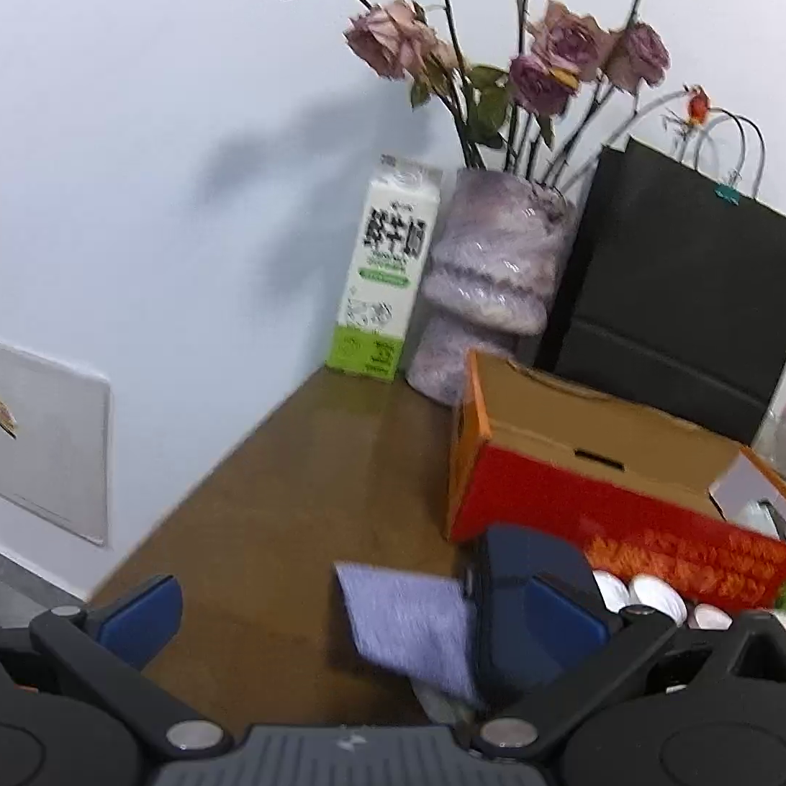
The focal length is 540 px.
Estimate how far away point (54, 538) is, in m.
0.95
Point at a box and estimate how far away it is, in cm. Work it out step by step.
Location: (396, 222)
Endpoints: (351, 260), (420, 277)
Size in pixels = sqrt((420 - 351)**2 + (277 - 260)**2) = 71 px
Physical size ~ 7.2 cm
Depth = focal length * physical size / size in pixels = 540 * 7.2 / 71 = 54.8 cm
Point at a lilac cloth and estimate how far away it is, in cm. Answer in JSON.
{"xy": [409, 622], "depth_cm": 20.8}
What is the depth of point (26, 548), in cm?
99.4
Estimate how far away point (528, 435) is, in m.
0.52
